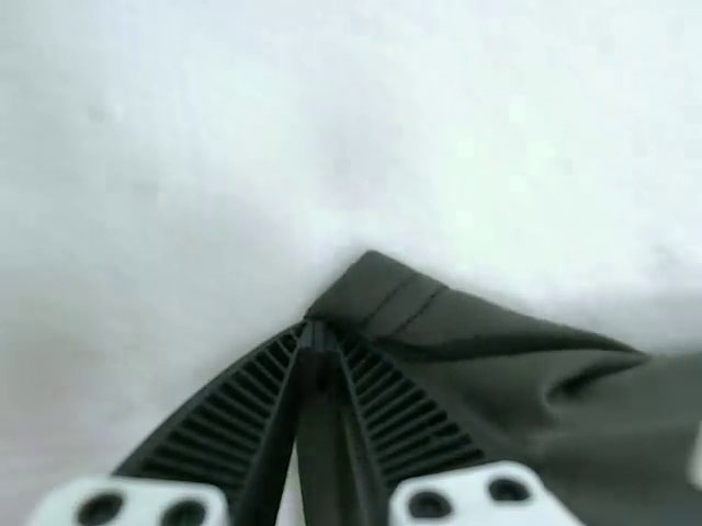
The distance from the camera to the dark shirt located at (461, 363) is 12.8 cm.
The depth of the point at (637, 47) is 11.3 cm.
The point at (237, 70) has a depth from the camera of 12.0 cm.
